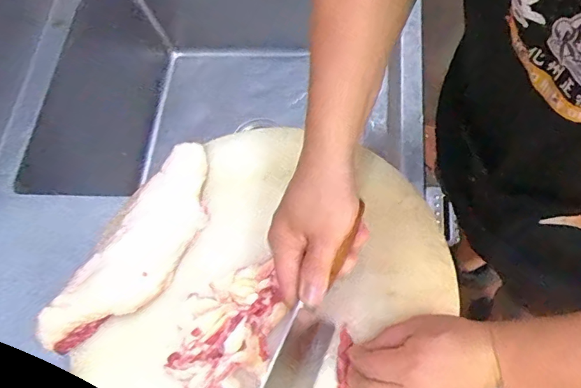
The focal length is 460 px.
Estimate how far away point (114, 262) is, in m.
0.452
